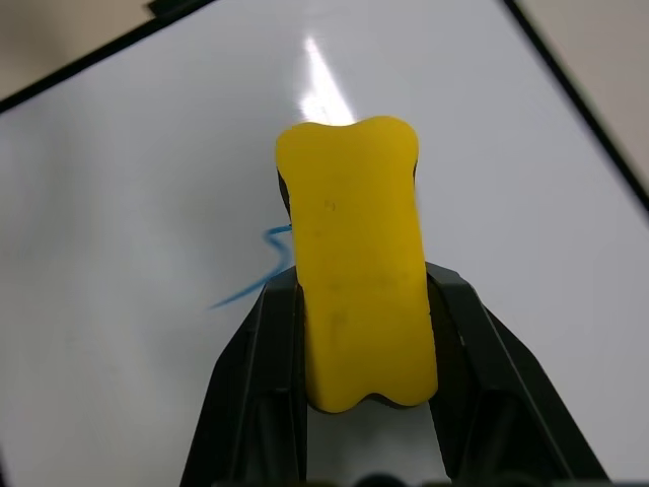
From where this photo was taken, how far away is the eraser at (355,264)? Tell me briefly.
Answer:
Looks like 8.3 cm.
Pixel (432,384): more than 3 cm from the lens or not?
Answer:
Yes.
Taking depth into account, what's the distance between pixel (535,37) and pixel (564,65)? Answer in a sentence.
Answer:
It comes to 1.2 cm.
So how far is pixel (459,363) from the eraser at (355,264)? Tell me briefly.
Answer:
Just about 2.8 cm.
What depth does the camera see pixel (130,319) at? Tell me briefly.
Answer:
12.3 cm.
